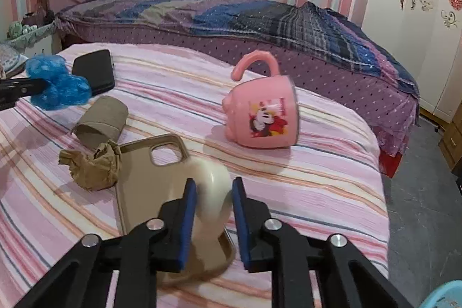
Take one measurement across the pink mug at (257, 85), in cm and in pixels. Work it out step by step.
Real size ≈ 10.4 cm
Edges: (255, 50), (263, 148)
Apparent size = sqrt((263 - 255)^2 + (148 - 50)^2) = 98 px
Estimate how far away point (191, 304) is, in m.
0.111
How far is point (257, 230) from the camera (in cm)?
7.3
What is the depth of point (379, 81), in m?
0.589
